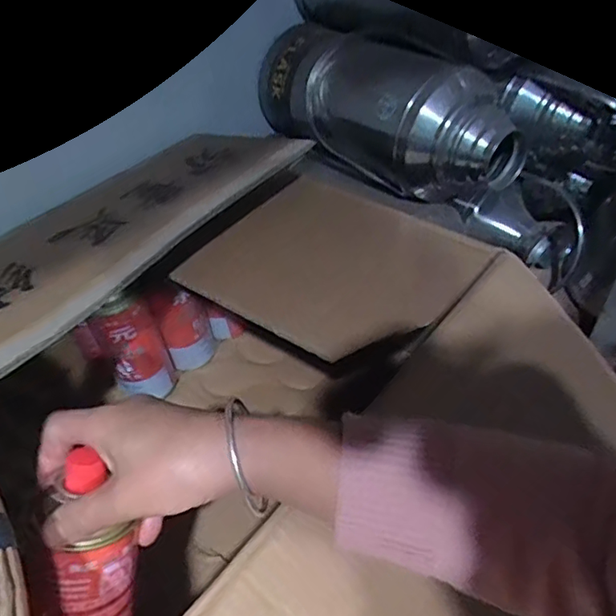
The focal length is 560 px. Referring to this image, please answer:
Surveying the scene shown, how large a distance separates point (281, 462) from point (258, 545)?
8.0cm

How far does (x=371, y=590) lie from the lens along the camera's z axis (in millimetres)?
362

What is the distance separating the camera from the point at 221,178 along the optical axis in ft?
1.920

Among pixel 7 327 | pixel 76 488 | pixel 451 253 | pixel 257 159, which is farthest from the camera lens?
pixel 257 159

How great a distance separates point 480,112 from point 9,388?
67.2 cm

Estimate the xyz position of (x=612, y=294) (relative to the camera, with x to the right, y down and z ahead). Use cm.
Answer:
(38.4, -1.7, 70.1)

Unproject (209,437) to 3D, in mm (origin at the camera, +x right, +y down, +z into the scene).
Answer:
(-52, 68, 293)

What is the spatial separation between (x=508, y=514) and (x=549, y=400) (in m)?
0.212

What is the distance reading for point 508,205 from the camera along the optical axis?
0.783 meters

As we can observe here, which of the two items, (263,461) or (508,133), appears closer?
(263,461)

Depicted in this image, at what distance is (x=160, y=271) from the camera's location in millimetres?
618

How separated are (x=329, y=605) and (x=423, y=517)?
4.40 inches

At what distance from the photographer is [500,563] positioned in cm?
28.5

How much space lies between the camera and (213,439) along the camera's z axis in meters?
0.292

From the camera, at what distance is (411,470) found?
286 mm

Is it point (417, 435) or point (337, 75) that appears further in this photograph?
point (337, 75)

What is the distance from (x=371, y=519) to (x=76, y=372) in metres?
0.545

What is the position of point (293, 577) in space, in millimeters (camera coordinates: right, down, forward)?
(-9, 169, 348)

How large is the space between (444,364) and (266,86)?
1.728ft

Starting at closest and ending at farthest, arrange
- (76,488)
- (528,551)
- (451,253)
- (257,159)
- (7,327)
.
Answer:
(528,551) < (76,488) < (7,327) < (451,253) < (257,159)

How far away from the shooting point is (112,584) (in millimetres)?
330

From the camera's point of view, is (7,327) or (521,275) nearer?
(7,327)

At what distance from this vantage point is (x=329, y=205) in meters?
0.606
